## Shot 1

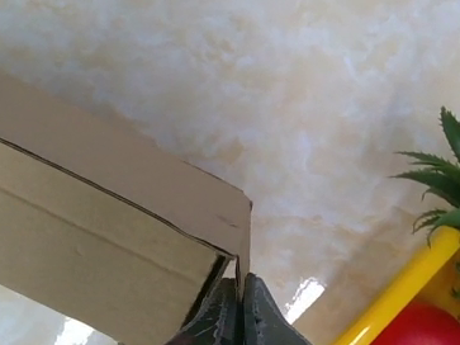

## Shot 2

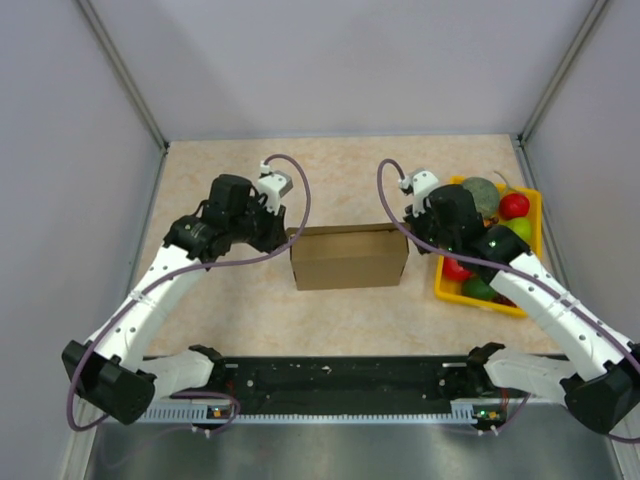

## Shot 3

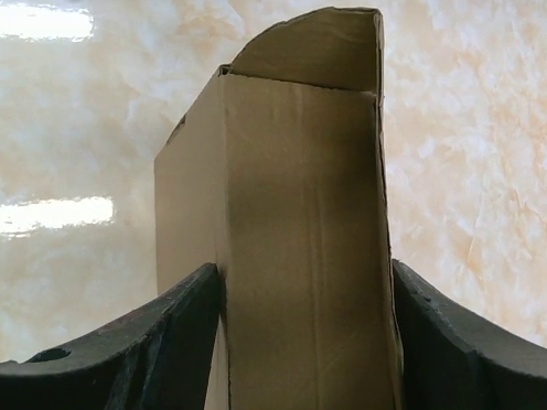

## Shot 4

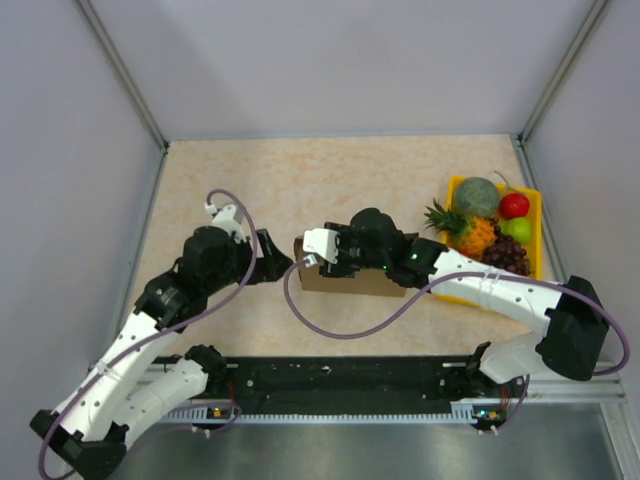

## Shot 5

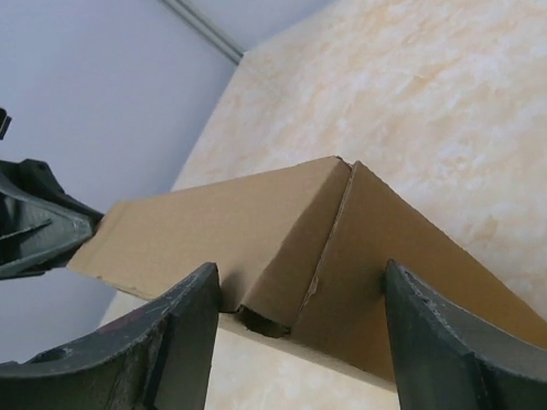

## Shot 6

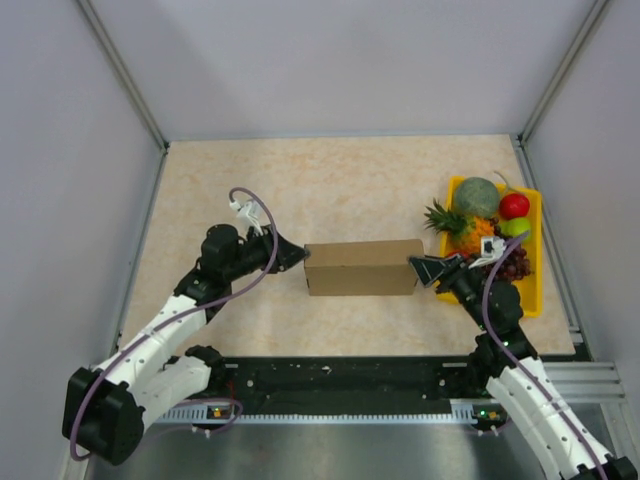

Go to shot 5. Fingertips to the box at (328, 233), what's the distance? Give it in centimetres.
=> roughly 2 centimeters
